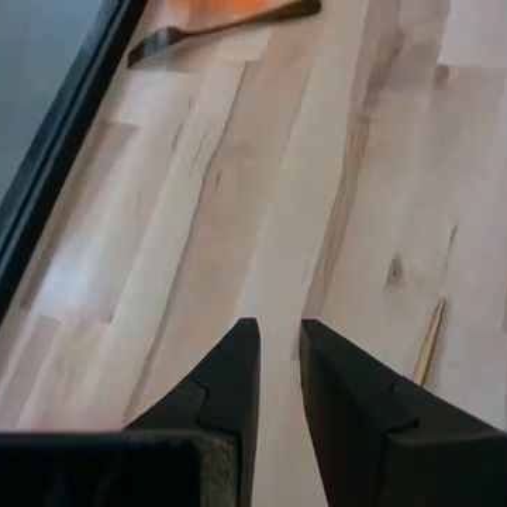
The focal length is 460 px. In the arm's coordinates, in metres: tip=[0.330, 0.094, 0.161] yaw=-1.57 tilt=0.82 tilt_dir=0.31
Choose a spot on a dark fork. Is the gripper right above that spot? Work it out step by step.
Dark fork: pixel (169, 35)
Where the gripper would land: (351, 408)
Offset right in the image ≈ -0.123 m
Offset up in the image ≈ 0.317 m
Image right, in the arm's axes = (cos(yaw), sin(yaw)) = (cos(-1.57), sin(-1.57)) = (0.001, -1.000)
Image up, in the arm's axes = (-sin(yaw), cos(yaw)) = (1.000, 0.001)
Move = offset right · image right + offset up · image up = -0.123 · (0.001, -1.000) + 0.317 · (1.000, 0.001) = (0.317, 0.123) m
Target = tip + move = (0.330, 0.094) + (0.317, 0.123) = (0.647, 0.217) m
Distance to move = √(0.317² + 0.123²) = 0.340 m
Lined up (within 0.02 m)? 0.340 ≥ 0.02, so no
